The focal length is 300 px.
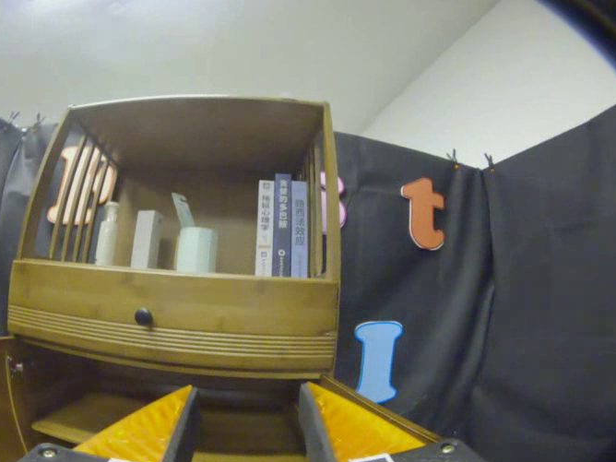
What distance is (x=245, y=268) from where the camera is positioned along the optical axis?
71.5 centimetres

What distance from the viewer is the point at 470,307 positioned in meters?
0.86

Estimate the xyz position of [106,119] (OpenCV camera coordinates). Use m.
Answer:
(-0.432, -0.309, 0.515)

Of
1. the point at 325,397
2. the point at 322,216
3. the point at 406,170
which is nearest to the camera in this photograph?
the point at 325,397

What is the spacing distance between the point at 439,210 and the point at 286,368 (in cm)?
84.7

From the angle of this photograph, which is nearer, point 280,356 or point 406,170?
point 280,356

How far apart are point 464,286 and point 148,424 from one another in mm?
1010

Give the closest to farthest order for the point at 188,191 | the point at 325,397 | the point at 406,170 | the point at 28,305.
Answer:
the point at 325,397 < the point at 28,305 < the point at 188,191 < the point at 406,170

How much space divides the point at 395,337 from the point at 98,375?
2.984 feet

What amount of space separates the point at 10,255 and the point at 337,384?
0.98 meters

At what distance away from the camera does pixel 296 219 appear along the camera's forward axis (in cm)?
64.2

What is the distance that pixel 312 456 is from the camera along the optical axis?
88mm

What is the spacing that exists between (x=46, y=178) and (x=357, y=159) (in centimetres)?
90.7

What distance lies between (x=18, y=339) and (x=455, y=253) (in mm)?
1208

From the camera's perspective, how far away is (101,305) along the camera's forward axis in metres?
0.34

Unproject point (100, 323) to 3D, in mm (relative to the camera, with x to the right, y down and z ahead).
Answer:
(-299, 148, 332)

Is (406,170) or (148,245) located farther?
(406,170)

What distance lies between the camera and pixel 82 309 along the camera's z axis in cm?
33.0

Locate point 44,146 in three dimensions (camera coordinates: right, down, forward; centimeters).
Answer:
(-85.6, -37.6, 67.3)

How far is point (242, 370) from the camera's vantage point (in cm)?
37.4

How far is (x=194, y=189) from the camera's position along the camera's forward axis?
2.495 feet

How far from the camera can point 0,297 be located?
0.51m
